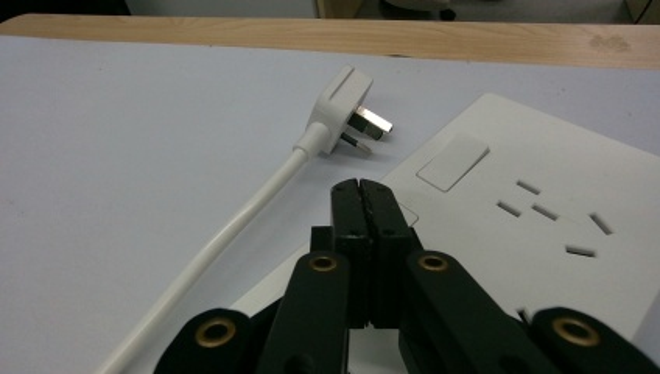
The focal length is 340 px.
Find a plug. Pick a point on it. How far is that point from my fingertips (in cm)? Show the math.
Where the fingertips would meet: pixel (356, 206), depth ≈ 11.2 cm
Plug: pixel (340, 112), depth ≈ 15.3 cm
Forward = object depth − fingertip depth = 15.3 − 11.2 = 4.1 cm
Right of the fingertips ≈ -0.4 cm
Down from the fingertips ≈ -4.0 cm
Straight-line distance = √(forward² + right² + down²) = √(4.1² + (-0.4)² + (-4.0)²) = 5.7 cm
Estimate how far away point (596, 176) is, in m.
0.118
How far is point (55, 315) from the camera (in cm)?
14.0
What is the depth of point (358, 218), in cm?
8.4
